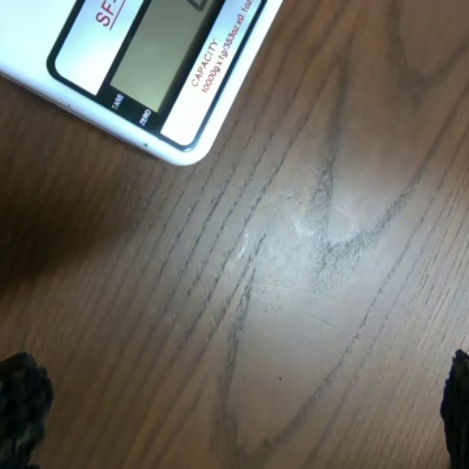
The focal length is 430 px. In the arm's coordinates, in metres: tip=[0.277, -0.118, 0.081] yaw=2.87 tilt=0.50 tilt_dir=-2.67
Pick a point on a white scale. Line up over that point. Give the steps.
White scale: at (138, 63)
Where the gripper would land: (166, 289)
Gap right in the picture ≈ -0.013 m
Gap up in the picture ≈ 0.086 m
Picture right, in the arm's axes = (cos(yaw), sin(yaw)) = (cos(2.87), sin(2.87)) = (-0.963, 0.268)
Picture up, in the arm's axes = (-sin(yaw), cos(yaw)) = (-0.268, -0.963)
Move = gap right · picture right + gap up · picture up = -0.013 · (-0.963, 0.268) + 0.086 · (-0.268, -0.963) = (-0.011, -0.086) m
Goal = tip + move = (0.277, -0.118) + (-0.011, -0.086) = (0.266, -0.204) m
Distance to move = √((-0.011)² + (-0.086)²) = 0.087 m
Lined up before the move (within 0.02 m)? 0.087 ≥ 0.02, so no
